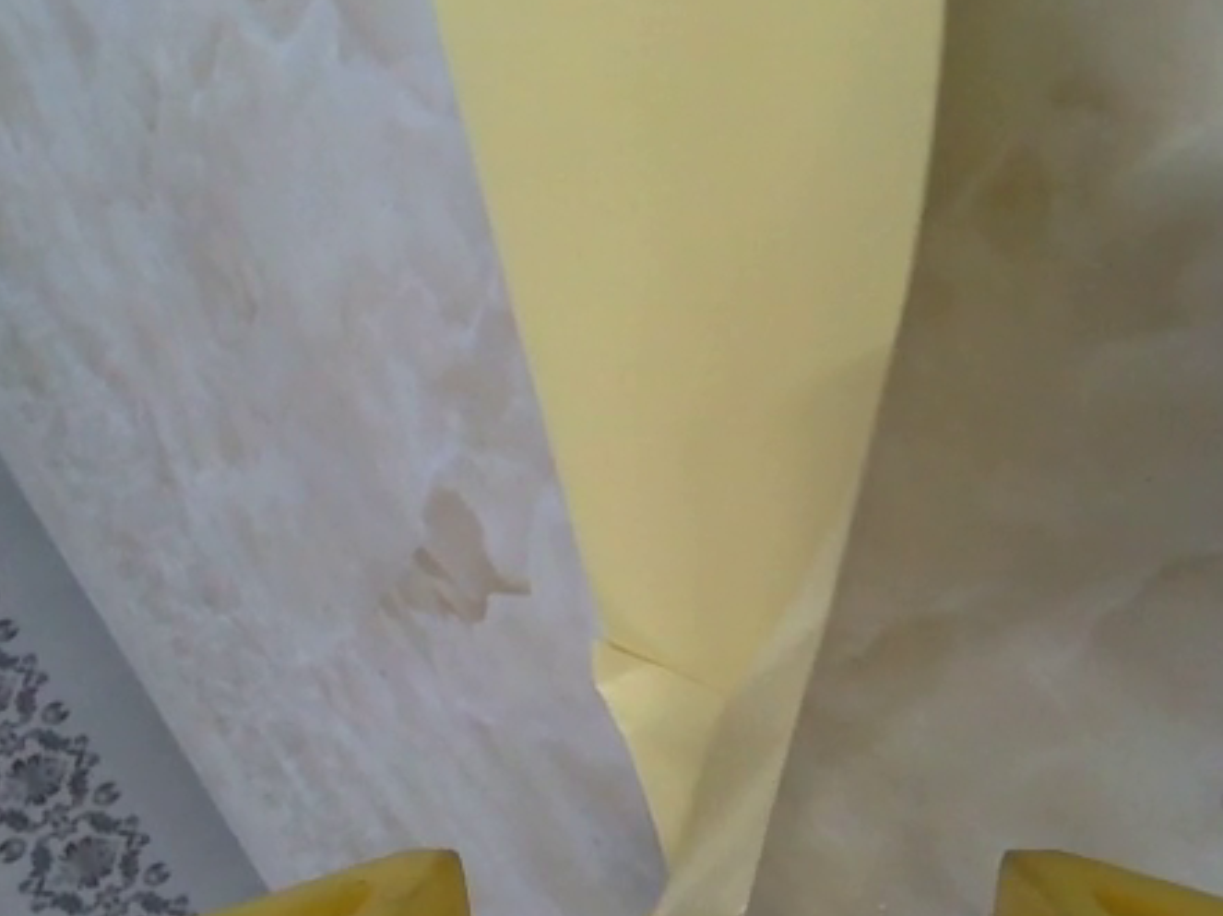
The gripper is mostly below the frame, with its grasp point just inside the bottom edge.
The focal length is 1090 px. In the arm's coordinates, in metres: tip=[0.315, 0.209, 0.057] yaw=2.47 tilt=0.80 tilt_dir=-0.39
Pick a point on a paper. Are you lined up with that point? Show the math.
Paper: pixel (726, 289)
Spot straight below the gripper: (1031, 629)
Gap right in the image ≈ -0.042 m
Gap up in the image ≈ 0.028 m
Image right, in the arm's axes = (cos(yaw), sin(yaw)) = (cos(2.47), sin(2.47)) = (-0.783, 0.622)
Image up, in the arm's axes = (-sin(yaw), cos(yaw)) = (-0.622, -0.783)
Move = gap right × image right + gap up × image up = -0.042 × (-0.783, 0.622) + 0.028 × (-0.622, -0.783) = (0.015, -0.048) m
Goal = tip + move = (0.315, 0.209) + (0.015, -0.048) = (0.330, 0.161) m
Distance to move = √(0.015² + (-0.048)²) = 0.050 m
Lined up (within 0.02 m)? 0.050 ≥ 0.02, so no
